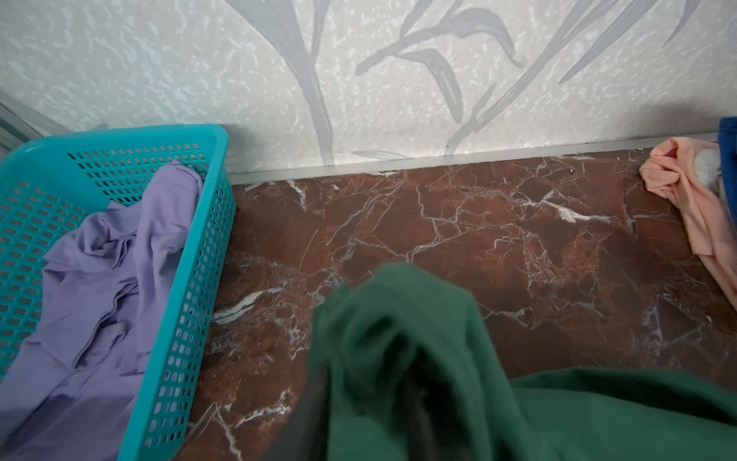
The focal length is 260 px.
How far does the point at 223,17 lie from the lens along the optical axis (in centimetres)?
26.8

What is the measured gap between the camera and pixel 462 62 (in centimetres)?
32.3

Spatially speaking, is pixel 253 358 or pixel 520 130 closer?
pixel 253 358

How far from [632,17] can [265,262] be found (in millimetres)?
518

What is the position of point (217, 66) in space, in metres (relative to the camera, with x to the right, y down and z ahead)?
(-0.177, -0.181, 0.306)

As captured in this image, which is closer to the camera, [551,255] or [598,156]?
[551,255]

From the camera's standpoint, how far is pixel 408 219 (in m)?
0.362

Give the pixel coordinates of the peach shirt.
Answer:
(694, 207)

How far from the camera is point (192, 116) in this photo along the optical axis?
1.167 ft

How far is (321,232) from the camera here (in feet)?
1.178

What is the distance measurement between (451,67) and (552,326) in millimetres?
312

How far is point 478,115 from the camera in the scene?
1.268 feet

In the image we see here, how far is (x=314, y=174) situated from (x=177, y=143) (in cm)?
17.9

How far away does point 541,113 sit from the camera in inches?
15.39

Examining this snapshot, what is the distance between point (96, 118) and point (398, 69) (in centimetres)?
40.5

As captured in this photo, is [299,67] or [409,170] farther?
[409,170]

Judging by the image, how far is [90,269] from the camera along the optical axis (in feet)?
1.050

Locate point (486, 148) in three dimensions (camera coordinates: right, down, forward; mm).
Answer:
(202, -127, 437)
